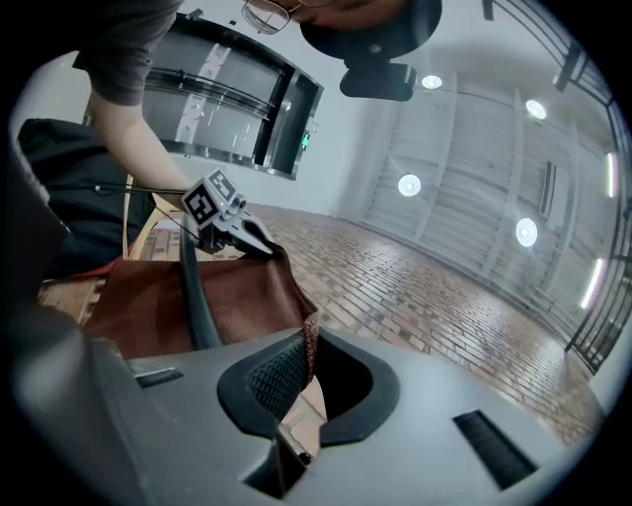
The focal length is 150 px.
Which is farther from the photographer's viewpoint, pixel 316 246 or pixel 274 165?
pixel 274 165

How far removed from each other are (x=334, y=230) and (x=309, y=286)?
56.20 inches

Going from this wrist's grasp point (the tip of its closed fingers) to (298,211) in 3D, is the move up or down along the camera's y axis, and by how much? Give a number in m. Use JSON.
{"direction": "up", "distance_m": 0.786}

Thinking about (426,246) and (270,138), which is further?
(426,246)

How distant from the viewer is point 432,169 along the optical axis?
10.071ft

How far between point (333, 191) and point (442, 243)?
3061 mm

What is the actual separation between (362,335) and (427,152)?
16.175 feet

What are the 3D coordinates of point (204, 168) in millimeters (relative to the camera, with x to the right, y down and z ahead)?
(-927, -696, 976)

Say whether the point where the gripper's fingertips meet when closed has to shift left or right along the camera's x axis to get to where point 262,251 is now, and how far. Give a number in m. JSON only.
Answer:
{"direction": "left", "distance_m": 0.099}

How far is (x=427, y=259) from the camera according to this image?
2.223 m

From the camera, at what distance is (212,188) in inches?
7.54

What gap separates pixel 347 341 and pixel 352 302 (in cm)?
49.8

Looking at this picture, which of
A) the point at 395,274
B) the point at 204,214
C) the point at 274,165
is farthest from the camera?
the point at 274,165

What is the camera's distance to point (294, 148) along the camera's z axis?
94.40 inches

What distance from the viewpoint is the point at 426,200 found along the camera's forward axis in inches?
128.70

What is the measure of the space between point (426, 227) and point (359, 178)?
223.2 centimetres

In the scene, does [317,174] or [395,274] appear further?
[317,174]

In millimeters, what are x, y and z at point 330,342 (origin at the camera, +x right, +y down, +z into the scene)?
(9, 58, 87)

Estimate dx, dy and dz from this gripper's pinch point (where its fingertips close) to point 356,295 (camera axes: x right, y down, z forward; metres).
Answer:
(0.178, 0.132, 0.496)

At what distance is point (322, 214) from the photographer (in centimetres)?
336.1

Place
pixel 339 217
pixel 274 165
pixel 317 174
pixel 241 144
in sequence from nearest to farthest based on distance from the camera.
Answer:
pixel 241 144 → pixel 274 165 → pixel 317 174 → pixel 339 217

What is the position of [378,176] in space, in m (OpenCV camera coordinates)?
(1.890, -2.294, 4.049)

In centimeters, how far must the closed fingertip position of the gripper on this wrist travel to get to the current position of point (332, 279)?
58.7

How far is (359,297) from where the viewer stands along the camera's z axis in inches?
23.46

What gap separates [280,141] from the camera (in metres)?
2.183

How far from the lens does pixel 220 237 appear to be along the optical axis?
9.82 inches

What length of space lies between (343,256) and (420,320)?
0.627 metres
